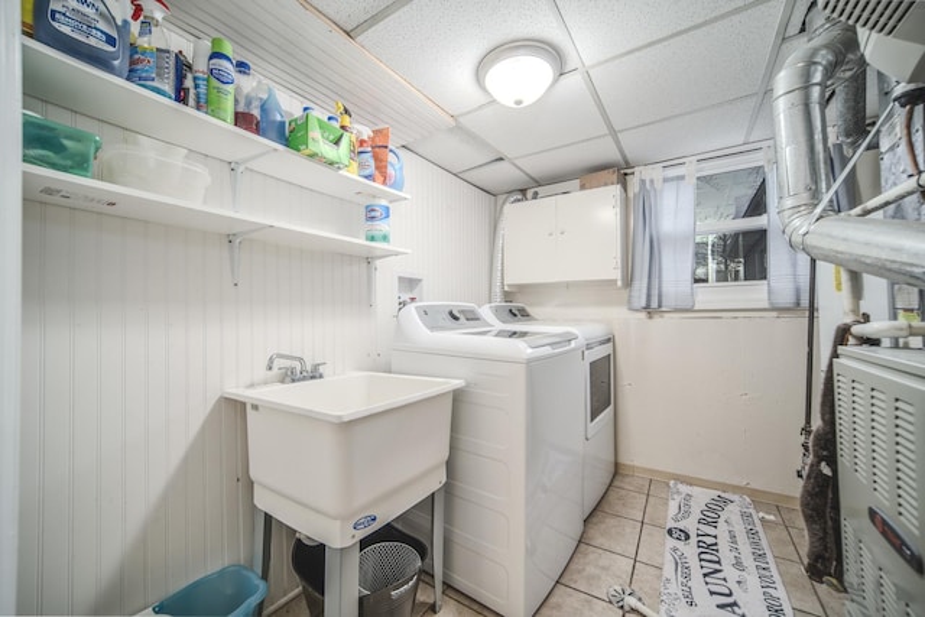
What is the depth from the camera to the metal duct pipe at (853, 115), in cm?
152.6
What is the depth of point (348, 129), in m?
1.55
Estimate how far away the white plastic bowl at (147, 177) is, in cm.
104.2
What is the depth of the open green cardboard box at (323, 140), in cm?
133.1
